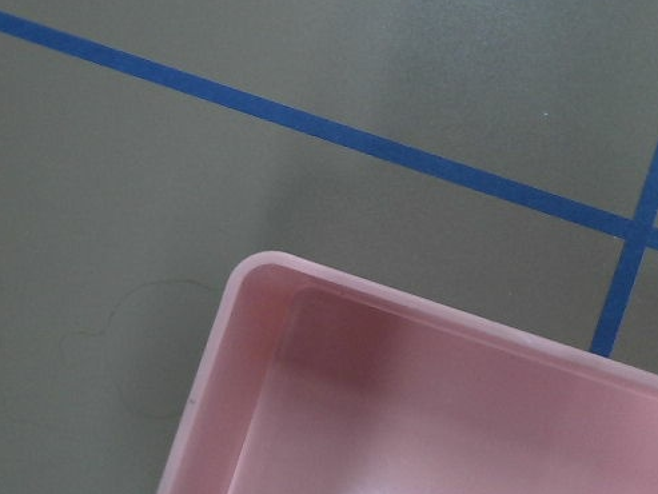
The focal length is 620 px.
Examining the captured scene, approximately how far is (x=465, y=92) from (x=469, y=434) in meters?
0.165

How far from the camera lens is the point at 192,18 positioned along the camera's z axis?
1.025ft

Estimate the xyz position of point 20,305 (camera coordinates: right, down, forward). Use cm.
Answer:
(-15.5, 2.9, 31.2)

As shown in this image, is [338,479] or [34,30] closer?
[338,479]

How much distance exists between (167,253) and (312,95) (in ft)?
0.350

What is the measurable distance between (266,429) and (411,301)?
0.135 m

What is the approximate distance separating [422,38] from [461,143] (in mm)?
56

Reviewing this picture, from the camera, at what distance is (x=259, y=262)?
0.651ft

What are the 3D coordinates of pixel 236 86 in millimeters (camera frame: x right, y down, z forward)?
(-46, -81, 309)

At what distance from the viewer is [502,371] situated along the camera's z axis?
0.958ft

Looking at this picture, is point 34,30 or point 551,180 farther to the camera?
point 34,30

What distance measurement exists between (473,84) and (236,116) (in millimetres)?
118

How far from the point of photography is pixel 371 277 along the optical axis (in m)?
0.301

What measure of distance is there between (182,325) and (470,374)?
0.142m

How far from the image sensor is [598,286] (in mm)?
294

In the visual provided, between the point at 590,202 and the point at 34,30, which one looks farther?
the point at 34,30

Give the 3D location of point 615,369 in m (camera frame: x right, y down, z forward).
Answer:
(0.090, 0.038, 0.192)

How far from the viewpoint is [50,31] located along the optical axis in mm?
317

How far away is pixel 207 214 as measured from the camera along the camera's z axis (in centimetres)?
30.8

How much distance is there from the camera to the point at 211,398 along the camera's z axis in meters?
0.211

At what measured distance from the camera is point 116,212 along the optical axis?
0.311m
